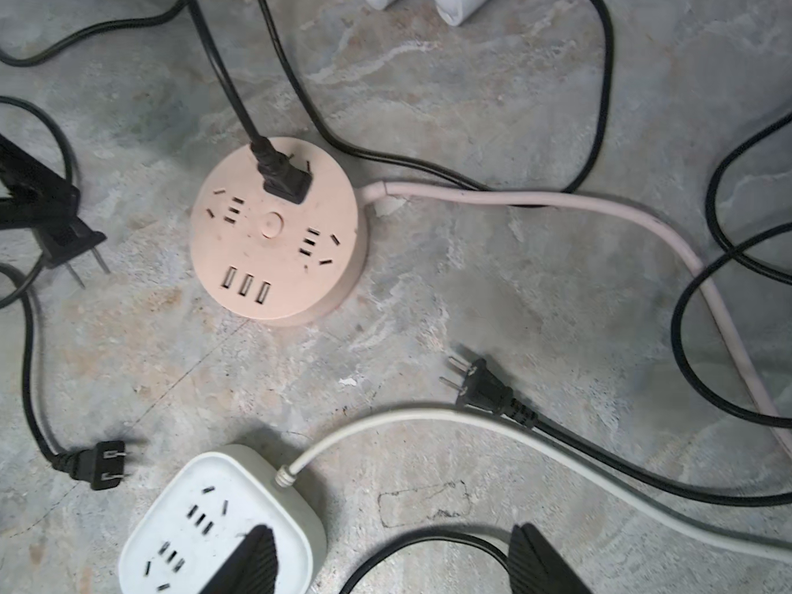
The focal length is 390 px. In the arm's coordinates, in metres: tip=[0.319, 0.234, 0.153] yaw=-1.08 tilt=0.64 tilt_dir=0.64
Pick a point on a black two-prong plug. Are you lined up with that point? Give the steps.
Black two-prong plug: at (485, 393)
Where the gripper would land if lowered straight down: (413, 458)
Error right in the picture ≈ 0.042 m
Error up in the picture ≈ 0.036 m
Picture right, in the arm's axes = (cos(yaw), sin(yaw)) = (cos(-1.08), sin(-1.08)) = (0.471, -0.882)
Picture up, in the arm's axes = (-sin(yaw), cos(yaw)) = (0.882, 0.471)
Move = error right × picture right + error up × picture up = 0.042 × (0.471, -0.882) + 0.036 × (0.882, 0.471) = (0.052, -0.020) m
New position = tip + move = (0.319, 0.234) + (0.052, -0.020) = (0.371, 0.214) m
Length of the move = √(0.052² + (-0.020)²) = 0.056 m
Lined up (within 0.02 m)? 0.056 ≥ 0.02, so no
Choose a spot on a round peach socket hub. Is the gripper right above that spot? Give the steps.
Round peach socket hub: at (277, 254)
Where the gripper would land if lowered straight down: (413, 458)
Error right in the picture ≈ -0.080 m
Error up in the picture ≈ 0.114 m
Picture right, in the arm's axes = (cos(yaw), sin(yaw)) = (cos(-1.08), sin(-1.08)) = (0.471, -0.882)
Picture up, in the arm's axes = (-sin(yaw), cos(yaw)) = (0.882, 0.471)
Move = error right × picture right + error up × picture up = -0.080 × (0.471, -0.882) + 0.114 × (0.882, 0.471) = (0.063, 0.124) m
New position = tip + move = (0.319, 0.234) + (0.063, 0.124) = (0.382, 0.358) m
Length of the move = √(0.063² + 0.124²) = 0.139 m
Lined up (within 0.02 m)? 0.139 ≥ 0.02, so no
